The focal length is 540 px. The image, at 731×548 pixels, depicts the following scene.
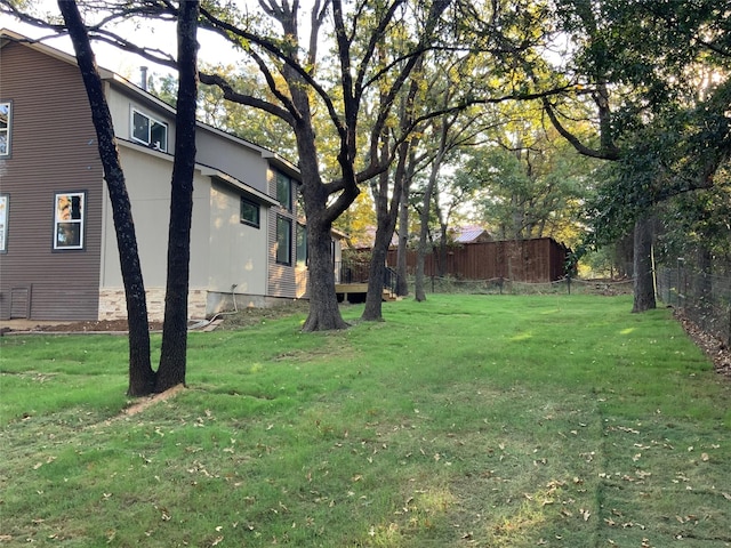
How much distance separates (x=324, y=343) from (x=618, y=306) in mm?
11130

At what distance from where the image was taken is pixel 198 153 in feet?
54.5

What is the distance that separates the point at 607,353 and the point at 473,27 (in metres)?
5.44

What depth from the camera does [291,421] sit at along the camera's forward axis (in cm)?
512

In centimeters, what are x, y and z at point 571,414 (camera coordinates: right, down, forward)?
(206, 141, 542)

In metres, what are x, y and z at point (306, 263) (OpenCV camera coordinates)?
(-2.17, -0.40, 19.98)

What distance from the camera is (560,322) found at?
42.6 ft

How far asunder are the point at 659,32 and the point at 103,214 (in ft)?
41.0

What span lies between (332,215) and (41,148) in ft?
28.5

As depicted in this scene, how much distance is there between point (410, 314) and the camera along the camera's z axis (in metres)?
14.7

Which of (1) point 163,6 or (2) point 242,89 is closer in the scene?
(1) point 163,6

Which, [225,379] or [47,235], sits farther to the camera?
[47,235]

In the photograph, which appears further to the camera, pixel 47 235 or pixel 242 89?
pixel 242 89

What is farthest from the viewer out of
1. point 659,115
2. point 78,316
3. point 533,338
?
point 78,316

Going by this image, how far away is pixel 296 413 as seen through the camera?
17.6 feet

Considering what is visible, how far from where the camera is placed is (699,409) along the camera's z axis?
5.39 m

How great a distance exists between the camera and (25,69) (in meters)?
14.5

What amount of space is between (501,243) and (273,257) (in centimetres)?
1488

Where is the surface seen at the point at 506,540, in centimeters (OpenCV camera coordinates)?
(79, 150, 304)

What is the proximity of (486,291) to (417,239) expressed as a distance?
7.64 meters

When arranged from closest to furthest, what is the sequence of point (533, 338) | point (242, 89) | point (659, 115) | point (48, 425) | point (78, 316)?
1. point (48, 425)
2. point (659, 115)
3. point (533, 338)
4. point (78, 316)
5. point (242, 89)

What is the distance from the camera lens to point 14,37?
14.3 m

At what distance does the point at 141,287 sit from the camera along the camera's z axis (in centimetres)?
606
